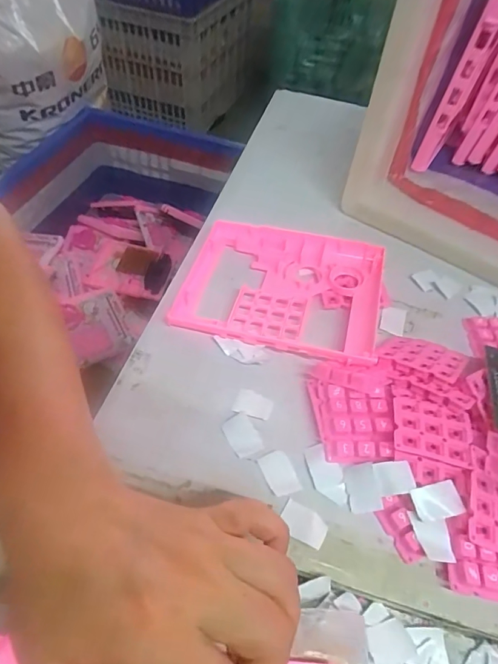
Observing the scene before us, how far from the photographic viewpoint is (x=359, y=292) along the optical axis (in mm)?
379

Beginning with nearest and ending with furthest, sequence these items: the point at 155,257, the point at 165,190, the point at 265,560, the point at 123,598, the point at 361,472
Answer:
1. the point at 123,598
2. the point at 265,560
3. the point at 361,472
4. the point at 155,257
5. the point at 165,190

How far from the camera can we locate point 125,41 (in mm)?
1528

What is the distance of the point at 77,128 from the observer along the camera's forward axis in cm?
102.9

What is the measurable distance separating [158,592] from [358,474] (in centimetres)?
15.7

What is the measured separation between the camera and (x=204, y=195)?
1.120 m

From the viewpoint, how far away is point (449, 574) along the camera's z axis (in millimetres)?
254

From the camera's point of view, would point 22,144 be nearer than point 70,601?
No

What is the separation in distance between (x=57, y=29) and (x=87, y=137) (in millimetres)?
226

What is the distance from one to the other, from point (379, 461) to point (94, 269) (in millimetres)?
789

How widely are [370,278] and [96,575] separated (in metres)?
0.308

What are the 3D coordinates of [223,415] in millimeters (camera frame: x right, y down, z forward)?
(-18, 59, 311)

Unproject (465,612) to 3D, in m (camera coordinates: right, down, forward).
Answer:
(0.124, 0.160, 0.248)

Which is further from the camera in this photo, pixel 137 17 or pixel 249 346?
pixel 137 17

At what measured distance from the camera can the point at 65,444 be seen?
229 millimetres

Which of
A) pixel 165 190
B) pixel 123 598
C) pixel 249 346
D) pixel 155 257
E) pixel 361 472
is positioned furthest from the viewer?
pixel 165 190

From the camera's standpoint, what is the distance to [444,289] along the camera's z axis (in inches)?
16.19

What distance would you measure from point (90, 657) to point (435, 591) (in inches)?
7.62

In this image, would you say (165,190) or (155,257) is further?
(165,190)

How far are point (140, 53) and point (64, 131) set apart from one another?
0.722m

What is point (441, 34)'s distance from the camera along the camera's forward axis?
0.375 metres

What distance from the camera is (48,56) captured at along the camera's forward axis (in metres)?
0.871

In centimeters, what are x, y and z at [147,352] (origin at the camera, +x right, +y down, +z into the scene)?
(-7.9, 1.6, 34.0)
